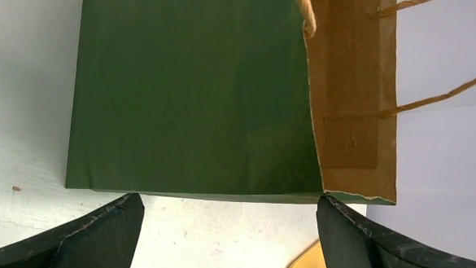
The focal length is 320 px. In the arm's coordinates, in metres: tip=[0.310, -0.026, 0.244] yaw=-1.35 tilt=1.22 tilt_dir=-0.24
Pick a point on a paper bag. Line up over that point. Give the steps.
Paper bag: pixel (201, 102)
Spot straight below the gripper: (43, 202)
Gap right in the picture ≈ 0.008 m
Gap up in the picture ≈ 0.057 m
Picture right, in the arm's axes = (cos(yaw), sin(yaw)) = (cos(-1.35), sin(-1.35)) = (0.219, -0.976)
Picture up, in the arm's axes = (-sin(yaw), cos(yaw)) = (0.976, 0.219)
Move = gap right * picture right + gap up * picture up = 0.008 * (0.219, -0.976) + 0.057 * (0.976, 0.219) = (0.057, 0.005) m
New position = tip + move = (0.310, -0.026) + (0.057, 0.005) = (0.367, -0.021) m
Distance to move = sqrt(0.057^2 + 0.005^2) = 0.057 m
Lined up already (within 0.02 m)? 0.057 >= 0.02, so no
